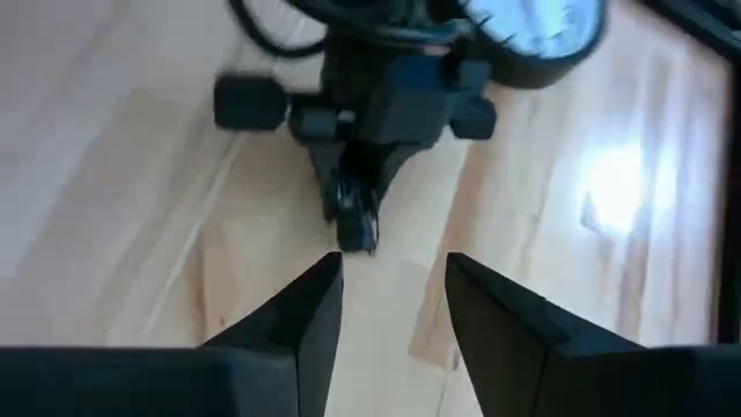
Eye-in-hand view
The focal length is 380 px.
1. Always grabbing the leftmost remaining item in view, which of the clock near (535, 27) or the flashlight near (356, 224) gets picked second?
the clock
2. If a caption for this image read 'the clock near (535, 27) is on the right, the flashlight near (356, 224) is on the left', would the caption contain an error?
no
